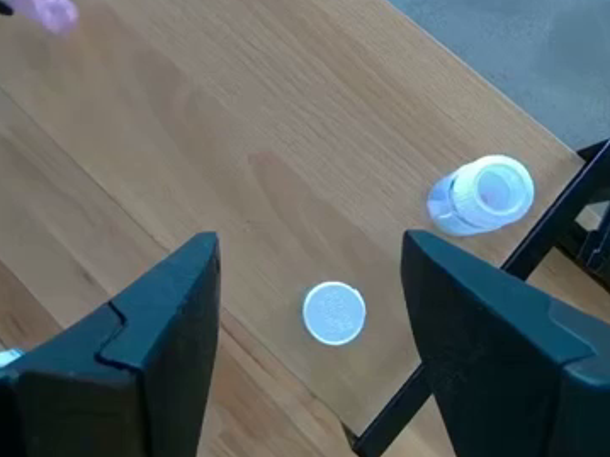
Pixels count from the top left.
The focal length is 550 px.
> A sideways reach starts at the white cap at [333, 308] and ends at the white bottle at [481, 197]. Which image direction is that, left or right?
Right
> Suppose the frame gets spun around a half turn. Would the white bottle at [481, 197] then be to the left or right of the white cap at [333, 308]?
Left
